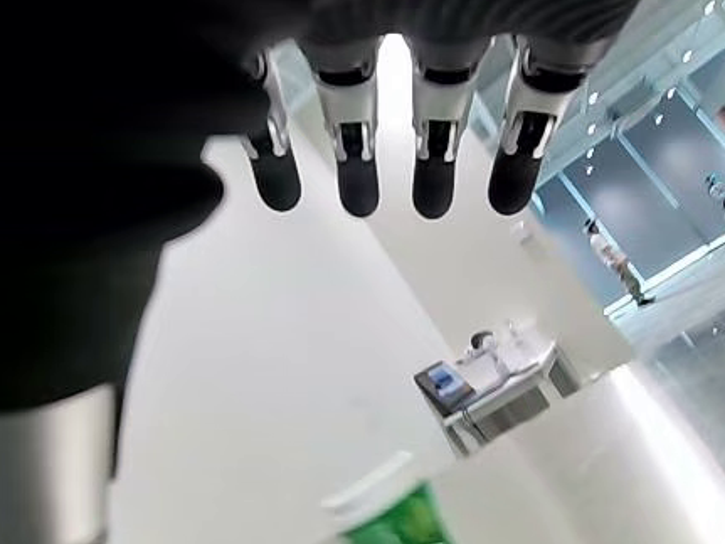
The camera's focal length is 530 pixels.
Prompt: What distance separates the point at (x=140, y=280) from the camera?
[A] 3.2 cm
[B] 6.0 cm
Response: [B] 6.0 cm

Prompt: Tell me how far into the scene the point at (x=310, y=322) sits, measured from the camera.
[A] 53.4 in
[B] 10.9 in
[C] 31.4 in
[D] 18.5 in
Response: [A] 53.4 in

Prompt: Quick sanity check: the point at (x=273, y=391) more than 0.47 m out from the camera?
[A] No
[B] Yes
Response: [B] Yes

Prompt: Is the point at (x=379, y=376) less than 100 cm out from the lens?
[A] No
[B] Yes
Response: [A] No

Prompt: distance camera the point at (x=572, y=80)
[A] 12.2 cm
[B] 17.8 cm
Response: [A] 12.2 cm

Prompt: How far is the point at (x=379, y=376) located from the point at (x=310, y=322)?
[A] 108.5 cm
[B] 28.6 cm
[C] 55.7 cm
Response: [B] 28.6 cm

